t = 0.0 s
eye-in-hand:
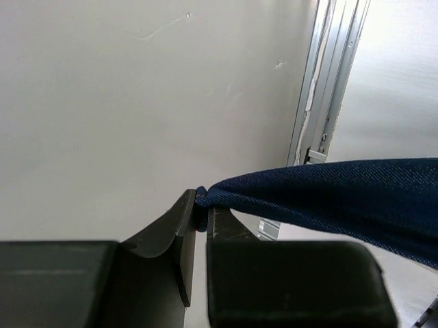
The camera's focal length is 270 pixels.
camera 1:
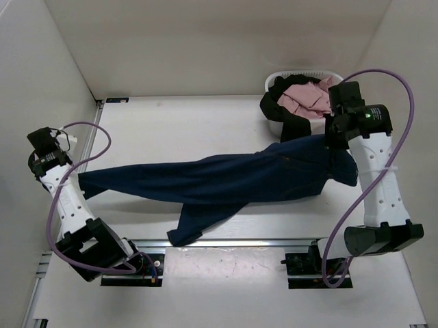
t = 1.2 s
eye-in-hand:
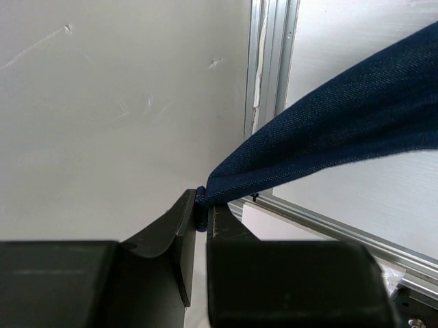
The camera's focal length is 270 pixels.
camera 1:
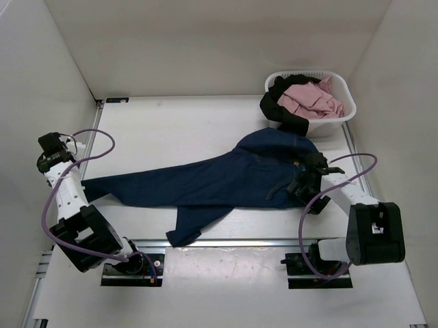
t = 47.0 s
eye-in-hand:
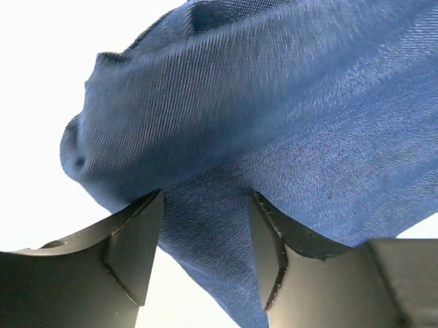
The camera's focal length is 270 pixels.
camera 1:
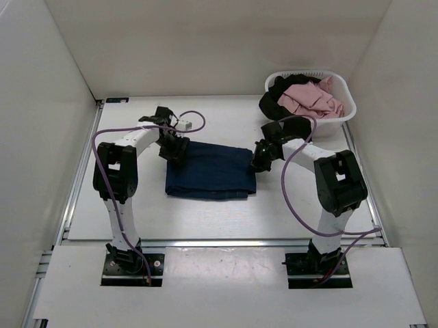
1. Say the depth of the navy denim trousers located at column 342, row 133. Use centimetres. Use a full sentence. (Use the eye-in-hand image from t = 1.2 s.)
The navy denim trousers located at column 342, row 133 sit 14.9 cm from the camera.
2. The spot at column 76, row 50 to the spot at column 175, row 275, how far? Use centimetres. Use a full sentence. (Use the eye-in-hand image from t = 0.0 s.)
distance from the spot at column 76, row 50 to the spot at column 175, row 275 is roughly 11.5 cm
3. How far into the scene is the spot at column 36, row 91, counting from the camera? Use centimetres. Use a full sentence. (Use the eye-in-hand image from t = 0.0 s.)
Along the camera's viewing axis, the spot at column 36, row 91 is 12.2 cm out.
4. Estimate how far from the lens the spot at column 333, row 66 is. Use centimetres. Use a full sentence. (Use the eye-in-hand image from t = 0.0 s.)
The picture puts the spot at column 333, row 66 at a depth of 29.5 cm.
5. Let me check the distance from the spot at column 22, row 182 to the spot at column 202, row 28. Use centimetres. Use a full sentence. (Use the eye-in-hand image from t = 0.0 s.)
The distance from the spot at column 22, row 182 to the spot at column 202, row 28 is 14.6 cm.
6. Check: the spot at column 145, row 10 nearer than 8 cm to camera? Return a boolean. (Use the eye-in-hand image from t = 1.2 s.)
false
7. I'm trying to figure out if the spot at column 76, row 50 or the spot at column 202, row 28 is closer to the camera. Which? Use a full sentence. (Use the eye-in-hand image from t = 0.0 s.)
Measured from the camera, the closer of the spot at column 76, row 50 and the spot at column 202, row 28 is the spot at column 76, row 50.
